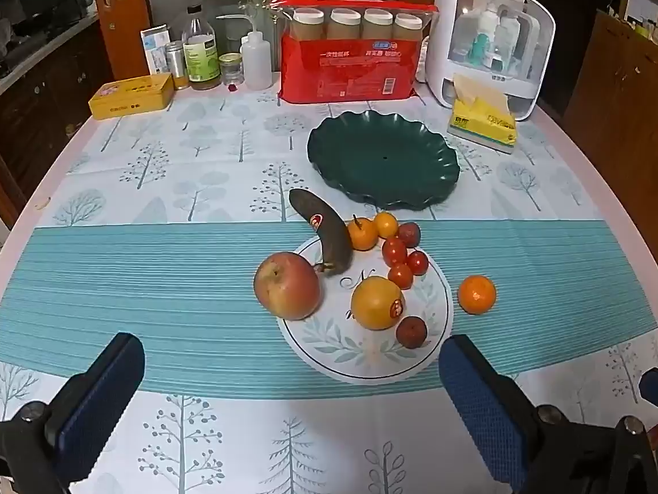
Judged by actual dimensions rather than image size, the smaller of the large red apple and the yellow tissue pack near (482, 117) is the large red apple.
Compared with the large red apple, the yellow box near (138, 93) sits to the left in the photo.
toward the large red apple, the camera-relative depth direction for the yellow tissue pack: closer
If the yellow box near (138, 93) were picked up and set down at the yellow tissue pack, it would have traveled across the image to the right.
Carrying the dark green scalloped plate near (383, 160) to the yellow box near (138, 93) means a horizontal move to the left in the frame.
